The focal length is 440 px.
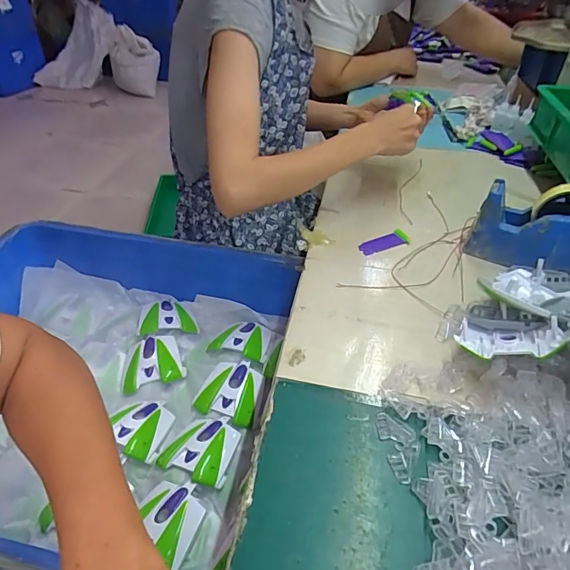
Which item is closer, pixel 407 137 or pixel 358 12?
pixel 407 137

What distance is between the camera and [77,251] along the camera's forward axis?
0.772m

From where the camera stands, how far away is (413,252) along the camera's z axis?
2.048 ft

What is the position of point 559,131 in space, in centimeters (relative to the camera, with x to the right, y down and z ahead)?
(46.4, -25.9, 73.9)

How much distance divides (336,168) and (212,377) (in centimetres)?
36.3

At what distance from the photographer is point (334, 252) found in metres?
0.627

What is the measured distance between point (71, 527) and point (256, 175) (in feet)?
1.407

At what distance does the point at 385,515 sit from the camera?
13.83 inches

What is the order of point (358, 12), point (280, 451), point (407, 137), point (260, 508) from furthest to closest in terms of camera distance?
point (358, 12), point (407, 137), point (280, 451), point (260, 508)

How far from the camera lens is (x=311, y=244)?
0.631 m

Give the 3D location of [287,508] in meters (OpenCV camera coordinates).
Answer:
(0.002, 0.179, 0.351)

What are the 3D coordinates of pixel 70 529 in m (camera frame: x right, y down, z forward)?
(-0.130, 0.149, 0.266)

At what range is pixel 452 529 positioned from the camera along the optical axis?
33.1cm

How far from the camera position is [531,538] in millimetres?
308

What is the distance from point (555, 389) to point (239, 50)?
0.542 m

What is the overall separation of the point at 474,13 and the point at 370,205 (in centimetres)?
87.0

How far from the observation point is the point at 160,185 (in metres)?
2.312

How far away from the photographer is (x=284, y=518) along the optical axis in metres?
0.345

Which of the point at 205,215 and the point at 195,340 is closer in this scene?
the point at 195,340

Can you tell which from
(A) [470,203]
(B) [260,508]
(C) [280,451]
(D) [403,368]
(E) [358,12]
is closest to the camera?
(B) [260,508]

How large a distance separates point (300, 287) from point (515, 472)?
306 millimetres

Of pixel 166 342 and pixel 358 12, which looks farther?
pixel 358 12

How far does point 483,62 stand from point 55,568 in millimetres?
1612
